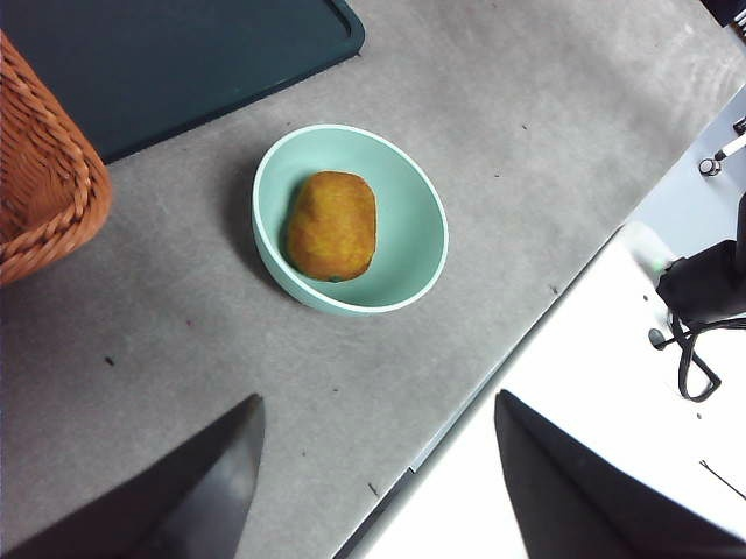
(1) am I lined up on the orange-brown fruit at pixel (332, 220) to within 0.01m
Write 1 for yes and 0 for no.
Solution: 0
(2) Relative to the gripper, is the bowl at pixel (408, 262) on the left? Write 1 for yes and 0 for no.
Solution: 0
(3) Current distance from fingertips to the woven basket at pixel (55, 185)? (in m) Reply in plain English.
Solution: About 0.205m.
(4) From the fingertips, how far forward (along the gripper axis) is the orange-brown fruit at pixel (332, 220)? (in m) Reply in plain English.
Solution: The orange-brown fruit at pixel (332, 220): 0.193m.
(5) What is the remaining forward travel for the fingers to reach the bowl at pixel (408, 262)? (in m) Reply in plain English.
Solution: 0.218m more.
